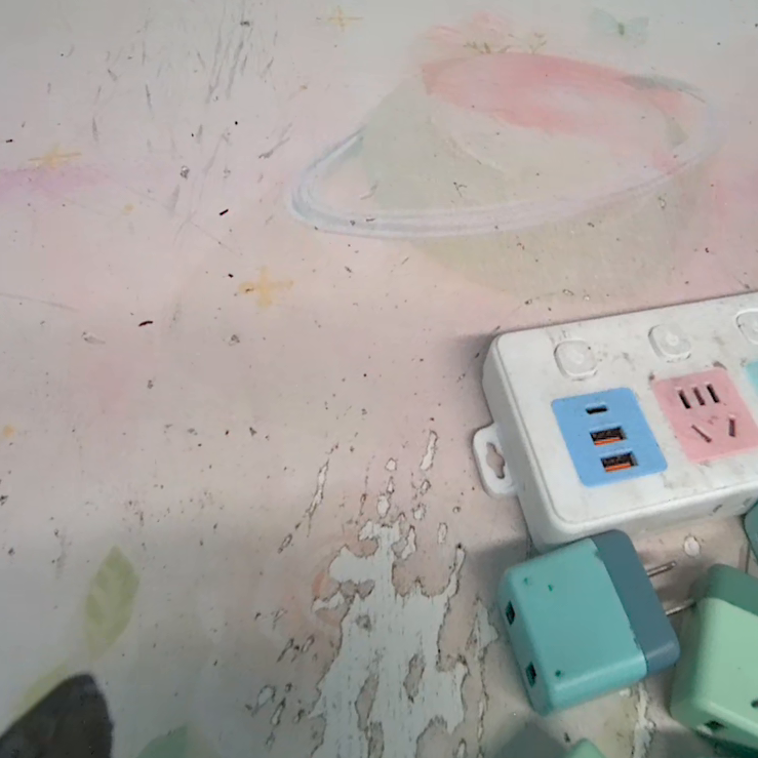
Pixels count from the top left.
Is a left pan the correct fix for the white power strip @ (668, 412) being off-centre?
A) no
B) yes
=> A) no
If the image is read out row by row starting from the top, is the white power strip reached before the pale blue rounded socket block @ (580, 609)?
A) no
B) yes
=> B) yes
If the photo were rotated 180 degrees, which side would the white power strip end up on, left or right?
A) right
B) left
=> B) left
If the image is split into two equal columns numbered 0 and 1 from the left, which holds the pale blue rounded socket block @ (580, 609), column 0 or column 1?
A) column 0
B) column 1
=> B) column 1
